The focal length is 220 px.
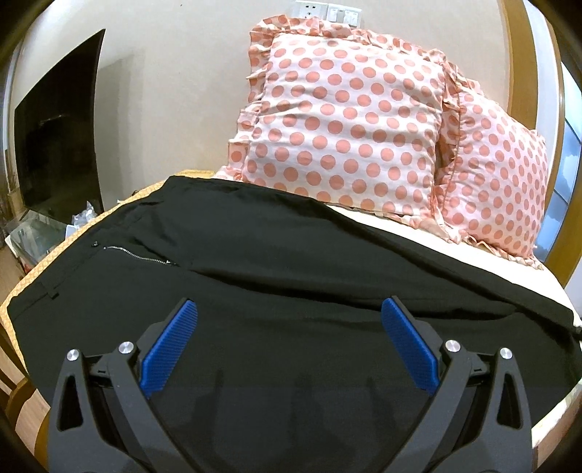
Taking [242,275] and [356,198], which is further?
[356,198]

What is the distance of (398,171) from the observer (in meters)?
0.400

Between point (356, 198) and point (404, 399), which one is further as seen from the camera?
point (356, 198)

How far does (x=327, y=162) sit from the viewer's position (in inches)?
16.19

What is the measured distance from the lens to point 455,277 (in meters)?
0.237

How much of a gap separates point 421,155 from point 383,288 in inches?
13.40

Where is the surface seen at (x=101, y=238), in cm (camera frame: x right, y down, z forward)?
(-27.3, 0.0, 23.7)

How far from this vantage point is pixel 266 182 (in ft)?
1.497

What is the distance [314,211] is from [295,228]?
0.074 metres

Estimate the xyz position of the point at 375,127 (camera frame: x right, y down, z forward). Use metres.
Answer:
(0.168, -0.219, 0.381)

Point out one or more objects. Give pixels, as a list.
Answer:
- dark TV screen (58, 146)

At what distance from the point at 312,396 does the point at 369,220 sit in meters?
0.349

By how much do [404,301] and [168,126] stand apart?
72.8cm

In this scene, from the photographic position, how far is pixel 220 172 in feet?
1.671

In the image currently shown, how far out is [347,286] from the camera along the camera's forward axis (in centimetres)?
21.9

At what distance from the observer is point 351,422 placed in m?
0.112

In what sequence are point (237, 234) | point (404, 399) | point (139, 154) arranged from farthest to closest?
1. point (139, 154)
2. point (237, 234)
3. point (404, 399)

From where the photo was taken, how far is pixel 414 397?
0.126 m
